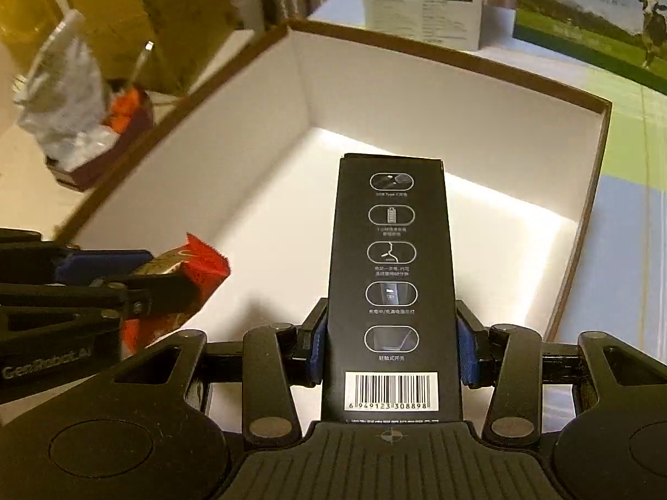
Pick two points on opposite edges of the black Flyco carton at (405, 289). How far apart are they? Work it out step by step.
True size ≈ 3.7 cm
Endpoints: (328, 288), (453, 290)
Apparent size = √((453 - 328)² + (290 - 288)²) = 125 px
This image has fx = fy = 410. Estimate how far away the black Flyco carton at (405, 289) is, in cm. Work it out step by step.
Distance from the camera = focal length × true size / apparent size = 410 × 3.7 / 125 = 12.1 cm
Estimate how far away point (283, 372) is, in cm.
7.5
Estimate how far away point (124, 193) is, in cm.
21.4
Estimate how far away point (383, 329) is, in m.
0.112
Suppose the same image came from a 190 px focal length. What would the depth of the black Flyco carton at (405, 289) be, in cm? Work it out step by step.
Distance from the camera = focal length × true size / apparent size = 190 × 3.7 / 125 = 5.6 cm
